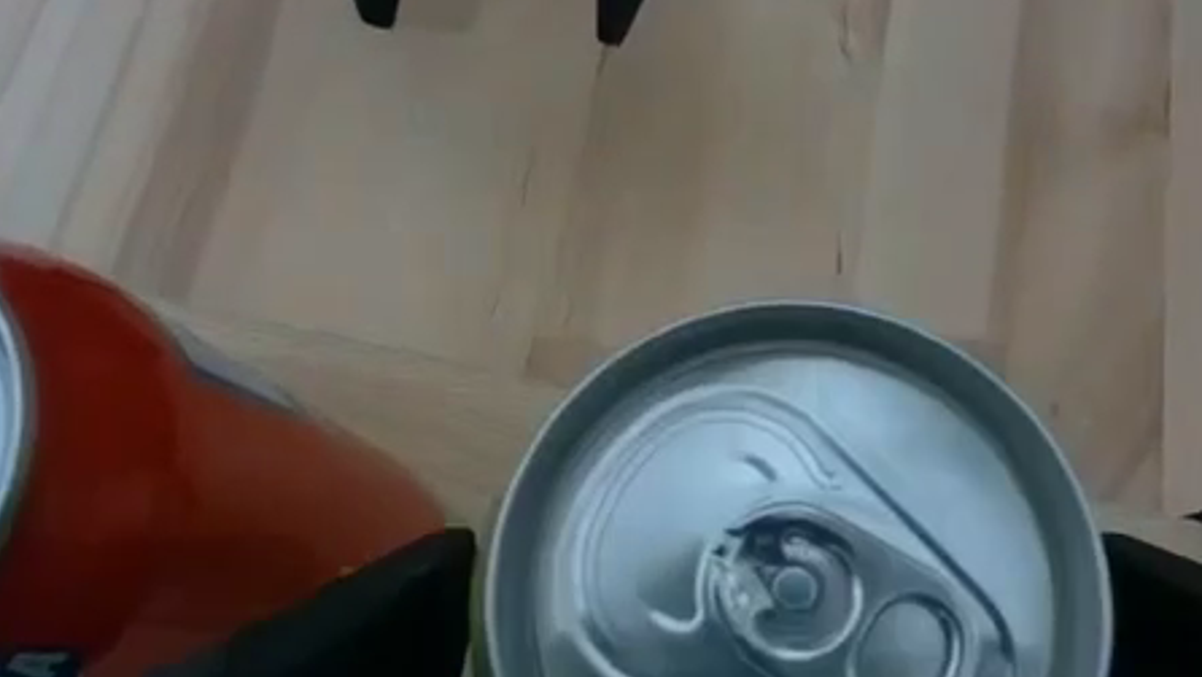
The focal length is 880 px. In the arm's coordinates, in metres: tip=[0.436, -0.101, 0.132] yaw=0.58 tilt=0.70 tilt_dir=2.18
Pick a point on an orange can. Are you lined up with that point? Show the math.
Orange can: pixel (4, 524)
Going straight down, the gripper lands at: (790, 576)
Error right in the image ≈ -0.090 m
Error up in the image ≈ 0.004 m
Image right, in the arm's axes = (cos(yaw), sin(yaw)) = (cos(0.58), sin(0.58)) = (0.836, 0.548)
Image up, in the arm's axes = (-sin(yaw), cos(yaw)) = (-0.548, 0.836)
Move = error right × image right + error up × image up = -0.090 × (0.836, 0.548) + 0.004 × (-0.548, 0.836) = (-0.077, -0.046) m
New position = tip + move = (0.436, -0.101) + (-0.077, -0.046) = (0.359, -0.147) m
Distance to move = √((-0.077)² + (-0.046)²) = 0.090 m
Lined up (within 0.02 m)? 0.090 ≥ 0.02, so no
